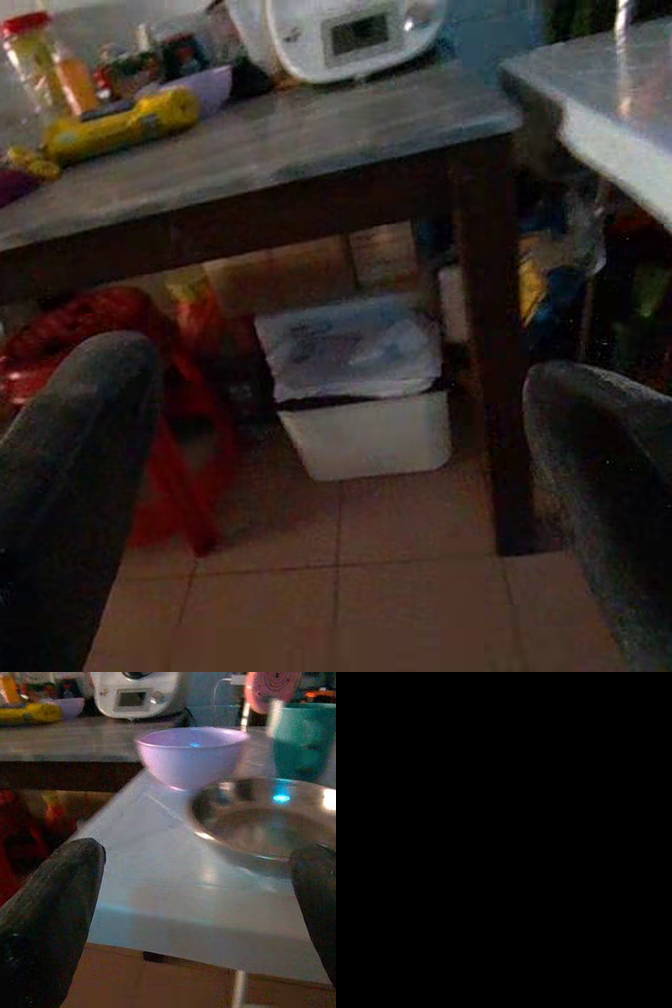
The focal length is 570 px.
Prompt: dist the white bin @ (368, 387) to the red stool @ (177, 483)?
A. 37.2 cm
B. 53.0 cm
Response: A

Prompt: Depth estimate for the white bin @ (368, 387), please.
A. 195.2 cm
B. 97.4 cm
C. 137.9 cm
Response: B

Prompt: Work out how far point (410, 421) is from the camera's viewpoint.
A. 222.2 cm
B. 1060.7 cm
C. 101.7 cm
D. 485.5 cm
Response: C

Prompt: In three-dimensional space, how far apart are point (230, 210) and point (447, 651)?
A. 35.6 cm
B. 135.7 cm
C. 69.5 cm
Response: C

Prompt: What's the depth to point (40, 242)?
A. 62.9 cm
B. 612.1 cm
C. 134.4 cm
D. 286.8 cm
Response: A

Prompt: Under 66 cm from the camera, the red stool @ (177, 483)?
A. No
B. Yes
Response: A

